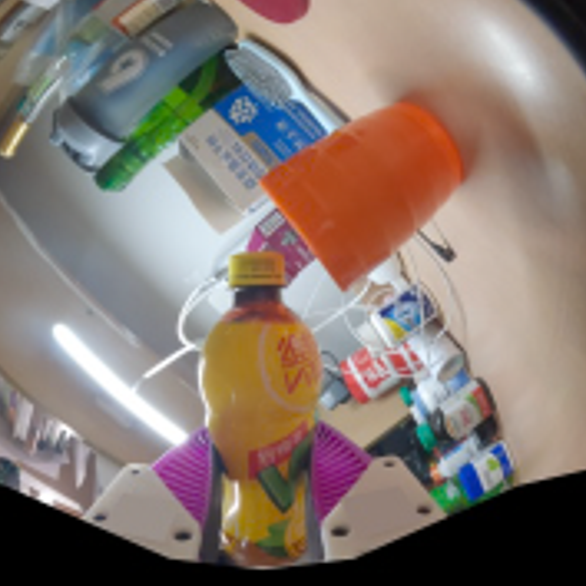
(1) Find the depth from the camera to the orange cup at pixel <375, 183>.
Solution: Estimated at 11.6 cm.
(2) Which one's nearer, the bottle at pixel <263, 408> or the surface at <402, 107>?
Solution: The bottle at pixel <263, 408> is the nearer one.
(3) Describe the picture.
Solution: A gripper with purple fingers holds a drink bottle near an orange cup, with boxes, bottles and other items around a cluttered surface.
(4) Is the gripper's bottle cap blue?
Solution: No, it's yellow.
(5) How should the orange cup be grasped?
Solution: Grip it gently around its sides so it doesn't get squashed or tipped over.
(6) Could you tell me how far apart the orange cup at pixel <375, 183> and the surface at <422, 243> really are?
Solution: That's roughly 18.1 cm.
